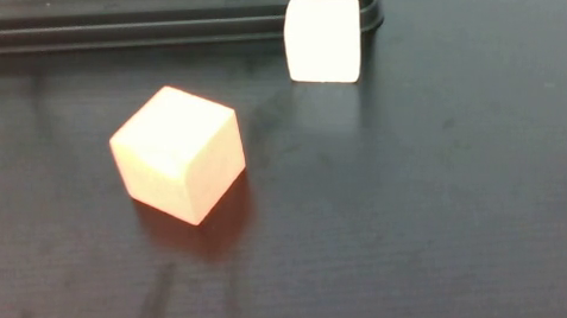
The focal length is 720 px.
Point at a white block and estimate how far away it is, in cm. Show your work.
Location: (323, 39)
Edge pixels: (284, 39), (360, 39)
Apparent size = 360 - 284 = 76 px
True size ≈ 3.9 cm
Distance = focal length · true size / apparent size = 720 · 3.9 / 76 = 36.9 cm
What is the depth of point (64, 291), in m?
0.293
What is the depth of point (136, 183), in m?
0.316
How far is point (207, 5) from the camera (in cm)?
40.4
